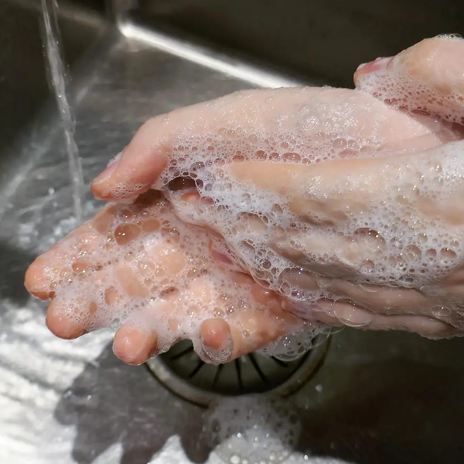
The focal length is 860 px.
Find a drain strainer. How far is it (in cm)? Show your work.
Location: (234, 372)
Edge pixels: (155, 376), (321, 363)
Size in the image = √((321 − 155)² + (376 − 363)²) = 167 px
True size ≈ 8.0 cm
Depth = focal length × true size / size in the image = 860 × 8.0 / 167 = 41.2 cm
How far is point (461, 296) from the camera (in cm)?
28.8
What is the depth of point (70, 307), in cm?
32.3
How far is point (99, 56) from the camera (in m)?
0.518
